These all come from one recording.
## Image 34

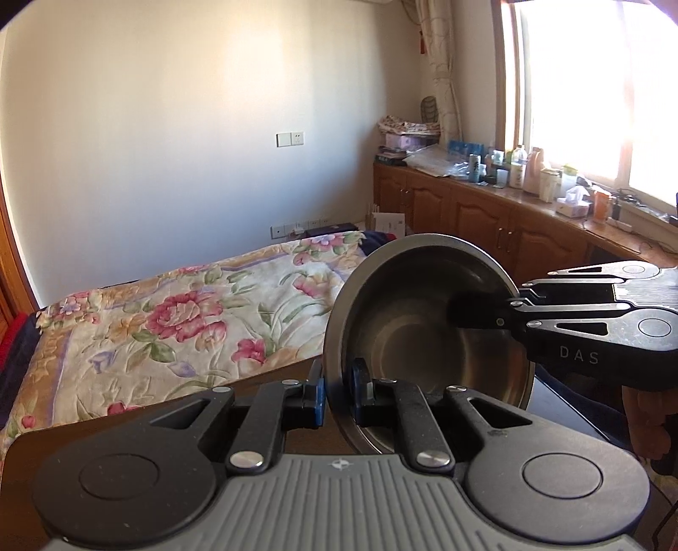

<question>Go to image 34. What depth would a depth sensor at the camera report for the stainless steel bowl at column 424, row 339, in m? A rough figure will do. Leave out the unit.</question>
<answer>0.2</answer>
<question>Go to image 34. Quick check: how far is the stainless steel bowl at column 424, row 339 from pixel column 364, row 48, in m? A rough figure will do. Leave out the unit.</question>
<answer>2.2</answer>
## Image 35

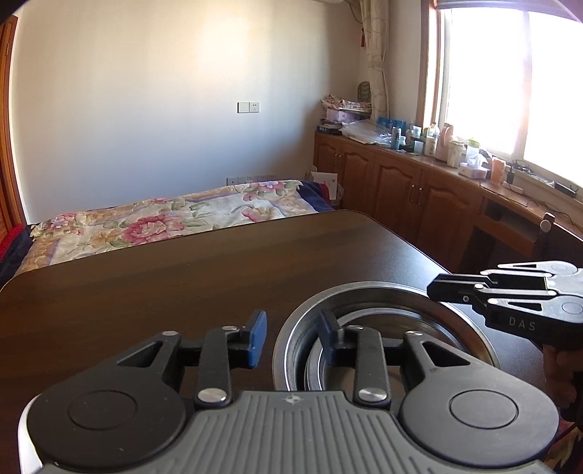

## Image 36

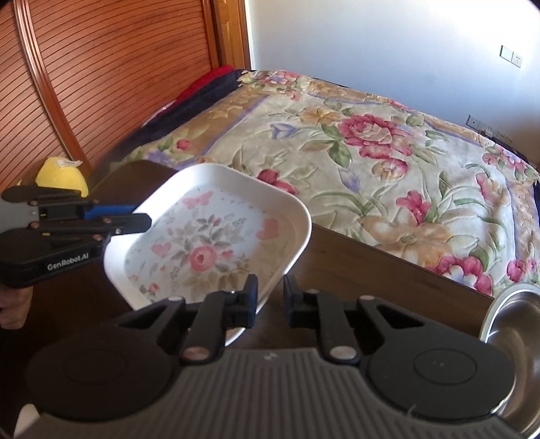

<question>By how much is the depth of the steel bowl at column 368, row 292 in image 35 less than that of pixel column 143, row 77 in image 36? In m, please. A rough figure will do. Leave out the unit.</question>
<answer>0.5</answer>
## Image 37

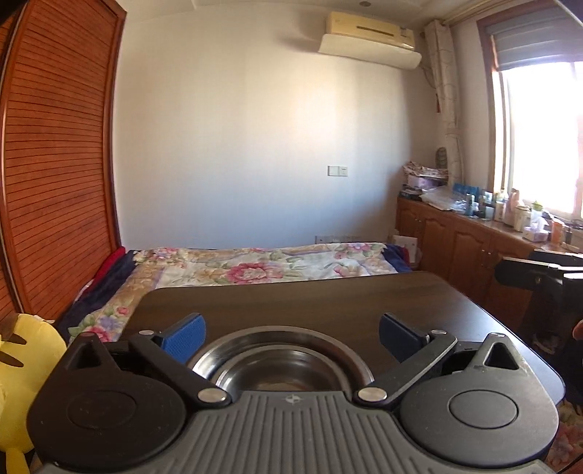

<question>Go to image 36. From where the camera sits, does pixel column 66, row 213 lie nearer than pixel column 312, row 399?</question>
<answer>no</answer>
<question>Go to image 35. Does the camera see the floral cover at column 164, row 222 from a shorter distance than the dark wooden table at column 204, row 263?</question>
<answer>no</answer>
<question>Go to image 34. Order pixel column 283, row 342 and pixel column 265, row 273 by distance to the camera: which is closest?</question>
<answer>pixel column 283, row 342</answer>
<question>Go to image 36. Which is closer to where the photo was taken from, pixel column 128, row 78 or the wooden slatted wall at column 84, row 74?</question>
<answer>wooden slatted wall at column 84, row 74</answer>
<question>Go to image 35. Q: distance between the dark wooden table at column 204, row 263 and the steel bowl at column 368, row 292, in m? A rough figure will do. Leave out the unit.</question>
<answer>0.2</answer>
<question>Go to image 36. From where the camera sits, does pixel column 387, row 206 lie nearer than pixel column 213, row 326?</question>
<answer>no</answer>
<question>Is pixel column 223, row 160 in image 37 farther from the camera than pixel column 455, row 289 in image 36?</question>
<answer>yes</answer>
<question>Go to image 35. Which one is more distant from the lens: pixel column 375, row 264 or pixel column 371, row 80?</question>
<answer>pixel column 371, row 80</answer>
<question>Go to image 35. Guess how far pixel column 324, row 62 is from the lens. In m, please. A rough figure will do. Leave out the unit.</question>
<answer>1.8</answer>
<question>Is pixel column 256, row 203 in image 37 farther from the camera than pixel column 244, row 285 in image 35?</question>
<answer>yes</answer>
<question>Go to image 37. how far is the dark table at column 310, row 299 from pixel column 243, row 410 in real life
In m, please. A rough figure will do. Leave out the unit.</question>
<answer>0.5</answer>
